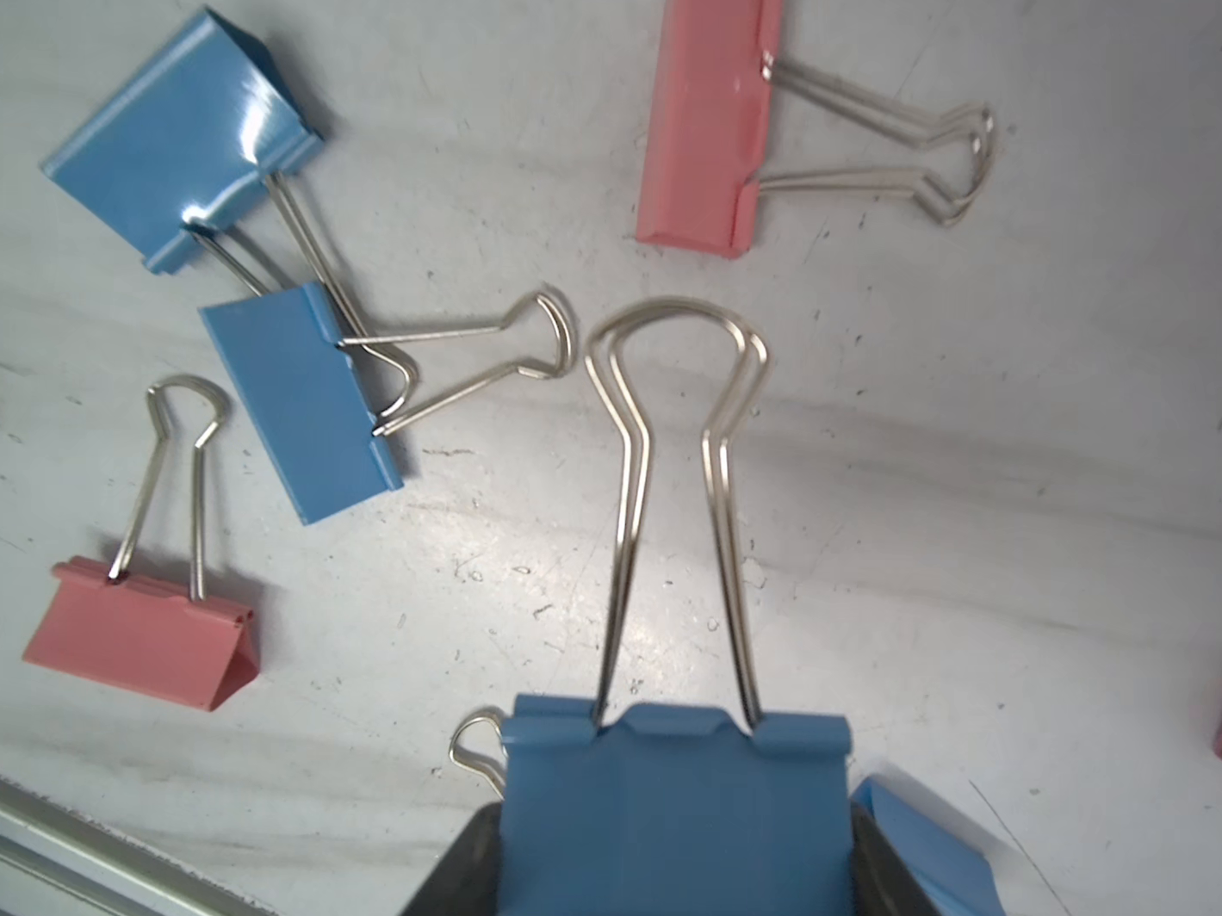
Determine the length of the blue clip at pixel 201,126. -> ~2.0 inches
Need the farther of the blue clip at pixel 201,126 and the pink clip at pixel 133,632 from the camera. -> the pink clip
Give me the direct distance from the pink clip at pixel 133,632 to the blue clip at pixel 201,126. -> ~4.7 inches
